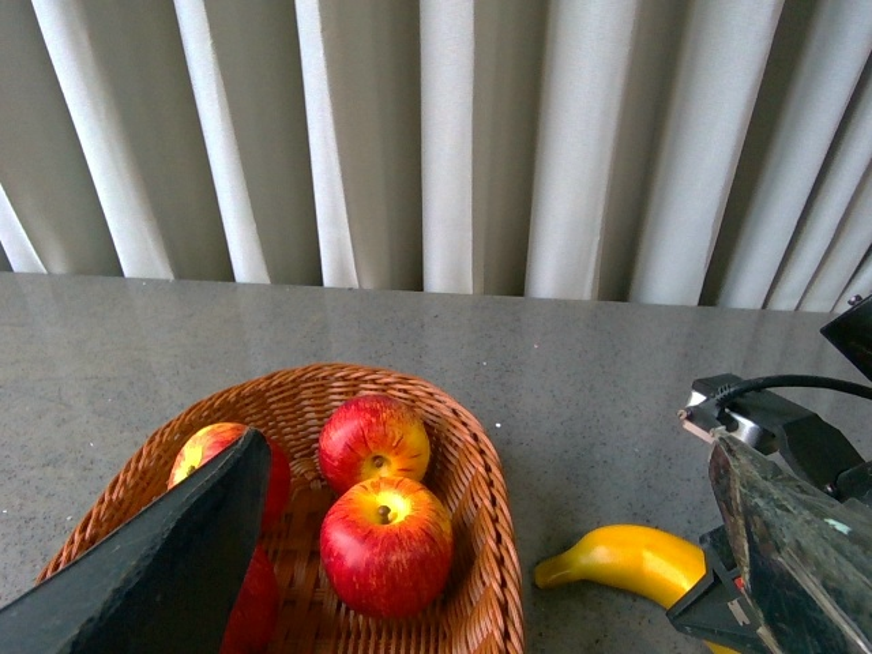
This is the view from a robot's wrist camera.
how much further forward from the fingertips to the table banana
Report lengths in centimeters. Roughly is fine. Don't use digits.
Answer: Fourteen centimetres
Work out how far left or right the apple at pixel column 386, row 532 is from the claw. Report lengths in centimeters. Roughly is fine. Don't use digits.
Answer: Three centimetres to the left
How much lateral travel brings the tool tip in line with the table banana, in centimeters? Roughly is fine. Don't use digits.
Answer: Twelve centimetres to the right
How much more must the gripper move forward for its fingers to be level with the apple at pixel column 386, row 532, in centimeters? Roughly is fine. Don't use digits.
Answer: Eleven centimetres
vertical gripper-frame offset to the table banana, in centimeters? Roughly is fine. Don't use digits.
Answer: Twenty-one centimetres down
